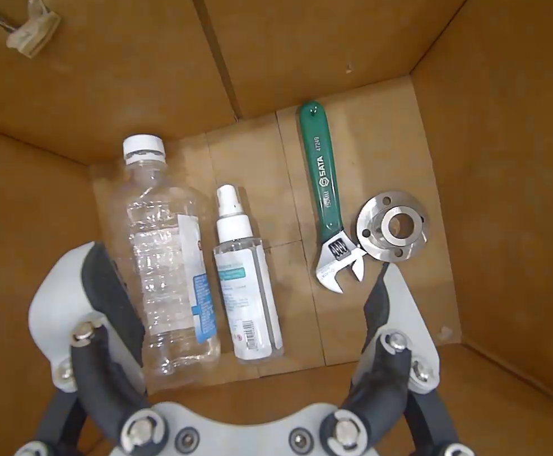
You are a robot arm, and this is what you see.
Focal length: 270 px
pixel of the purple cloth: not in frame
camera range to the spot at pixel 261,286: 19.5 cm
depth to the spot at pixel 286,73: 20.1 cm
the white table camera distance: not visible
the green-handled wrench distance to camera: 22.2 cm
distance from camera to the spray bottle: 19.1 cm
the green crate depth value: can't see any green crate
